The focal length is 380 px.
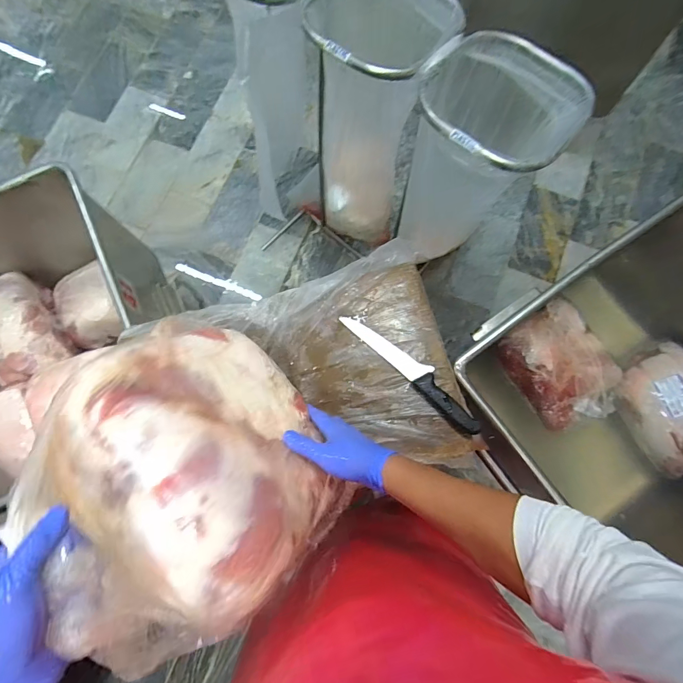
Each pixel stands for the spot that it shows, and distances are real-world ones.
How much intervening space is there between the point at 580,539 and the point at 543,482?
1.490 ft

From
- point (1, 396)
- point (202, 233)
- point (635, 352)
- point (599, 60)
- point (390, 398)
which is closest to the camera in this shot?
point (390, 398)

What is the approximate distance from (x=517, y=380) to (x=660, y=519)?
0.507m

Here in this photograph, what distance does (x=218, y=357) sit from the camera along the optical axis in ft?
1.723

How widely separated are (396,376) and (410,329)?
89mm

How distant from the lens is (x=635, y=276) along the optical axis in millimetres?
1077

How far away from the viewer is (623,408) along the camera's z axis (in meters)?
1.021

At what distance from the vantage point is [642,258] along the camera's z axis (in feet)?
3.382

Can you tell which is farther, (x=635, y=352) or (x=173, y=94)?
(x=173, y=94)

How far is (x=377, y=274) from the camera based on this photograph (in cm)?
72.0

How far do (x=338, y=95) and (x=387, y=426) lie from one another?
773 mm

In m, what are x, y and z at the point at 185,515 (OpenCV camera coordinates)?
(-0.159, 0.177, 0.389)

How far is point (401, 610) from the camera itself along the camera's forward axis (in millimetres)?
335

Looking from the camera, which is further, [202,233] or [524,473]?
[202,233]

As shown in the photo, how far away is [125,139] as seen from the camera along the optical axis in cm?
153.5

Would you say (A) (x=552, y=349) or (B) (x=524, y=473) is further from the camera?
(A) (x=552, y=349)

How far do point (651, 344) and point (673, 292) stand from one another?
145mm

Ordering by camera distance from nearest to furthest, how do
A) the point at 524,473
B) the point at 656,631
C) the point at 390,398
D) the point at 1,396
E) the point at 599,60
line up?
the point at 656,631
the point at 390,398
the point at 524,473
the point at 1,396
the point at 599,60

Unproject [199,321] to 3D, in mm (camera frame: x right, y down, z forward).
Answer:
(-264, -37, 708)

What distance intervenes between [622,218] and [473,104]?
99.9 centimetres

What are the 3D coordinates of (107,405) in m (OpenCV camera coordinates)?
(-0.246, 0.067, 0.400)

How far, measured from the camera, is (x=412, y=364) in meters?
0.688

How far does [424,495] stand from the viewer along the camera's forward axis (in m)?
0.432
